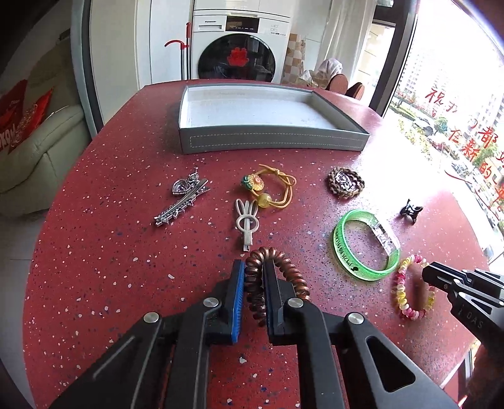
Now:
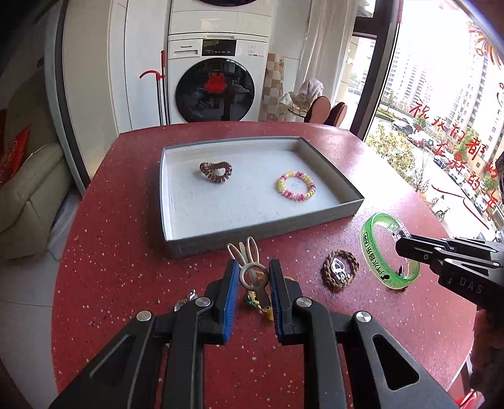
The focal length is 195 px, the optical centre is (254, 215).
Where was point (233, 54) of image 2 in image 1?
[256, 31]
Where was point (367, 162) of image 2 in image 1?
[378, 125]
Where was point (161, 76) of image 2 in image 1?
[185, 46]
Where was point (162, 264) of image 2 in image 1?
[170, 158]
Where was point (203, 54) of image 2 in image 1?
[227, 29]
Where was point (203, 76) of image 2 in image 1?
[225, 50]
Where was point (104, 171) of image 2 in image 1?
[127, 108]
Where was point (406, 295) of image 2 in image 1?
[416, 229]
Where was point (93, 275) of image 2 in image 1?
[101, 172]
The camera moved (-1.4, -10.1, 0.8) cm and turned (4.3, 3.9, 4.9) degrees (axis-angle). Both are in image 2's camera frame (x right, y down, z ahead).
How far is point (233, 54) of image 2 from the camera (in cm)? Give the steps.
Same point in image 1: (256, 31)
Lens distortion: too large to triangulate
Depth ~ 84.7 cm
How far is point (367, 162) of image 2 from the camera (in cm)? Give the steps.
Same point in image 1: (378, 125)
Lens distortion: too large to triangulate
Depth ~ 45.2 cm
